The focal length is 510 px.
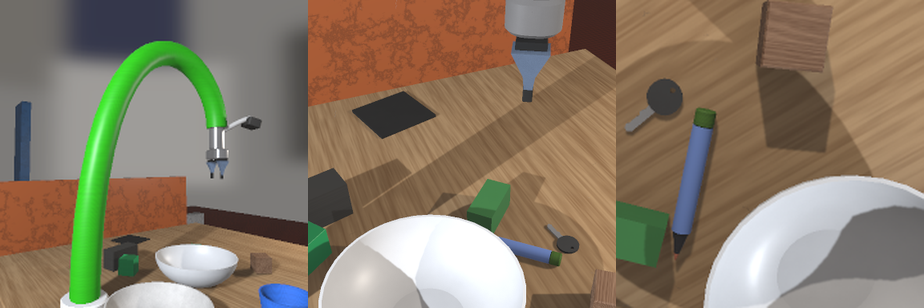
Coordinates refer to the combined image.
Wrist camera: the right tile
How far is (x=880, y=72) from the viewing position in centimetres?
38.8

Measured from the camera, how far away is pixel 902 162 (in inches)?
15.94

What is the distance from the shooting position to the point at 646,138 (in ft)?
1.242

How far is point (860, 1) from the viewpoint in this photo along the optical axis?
0.375m

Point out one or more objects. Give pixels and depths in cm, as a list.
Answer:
- block [619,229]: 35.8 cm
- marker [693,176]: 37.3 cm
- cube [794,35]: 33.4 cm
- key [659,102]: 37.1 cm
- bowl [842,294]: 42.0 cm
